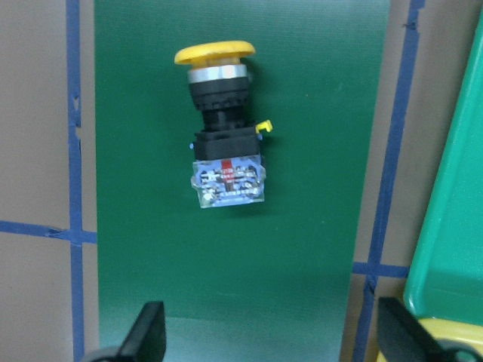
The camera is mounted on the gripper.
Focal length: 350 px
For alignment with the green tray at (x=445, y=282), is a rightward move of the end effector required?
yes
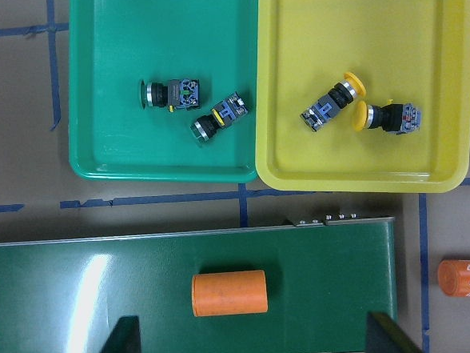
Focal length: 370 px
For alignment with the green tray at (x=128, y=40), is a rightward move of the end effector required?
no
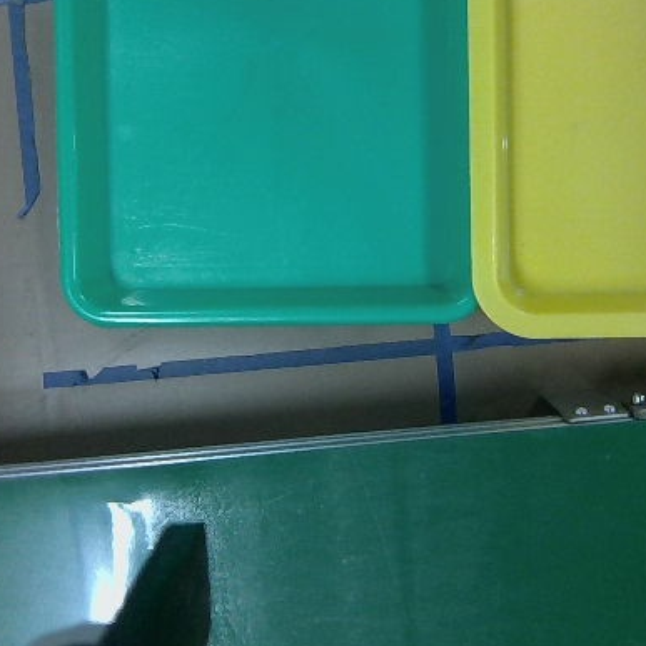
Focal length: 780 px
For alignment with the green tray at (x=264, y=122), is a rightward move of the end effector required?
no
